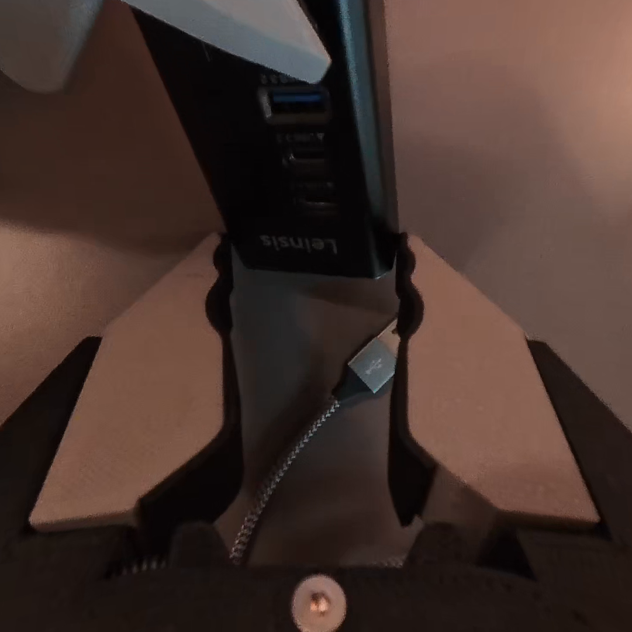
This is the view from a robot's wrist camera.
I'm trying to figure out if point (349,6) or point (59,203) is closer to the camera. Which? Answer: Point (349,6) sits closer.
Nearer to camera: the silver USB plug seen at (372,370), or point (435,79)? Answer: The silver USB plug seen at (372,370) sits closer.
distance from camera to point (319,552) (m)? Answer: Estimated at 0.152 m.
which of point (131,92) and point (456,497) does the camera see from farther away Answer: I'd go with point (131,92).
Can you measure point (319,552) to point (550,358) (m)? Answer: My estimate is 0.100 m.
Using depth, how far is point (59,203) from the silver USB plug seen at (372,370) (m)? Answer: It's about 0.118 m.
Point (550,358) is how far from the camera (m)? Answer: I'd say 0.089 m.
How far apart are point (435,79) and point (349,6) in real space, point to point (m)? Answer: 0.119 m
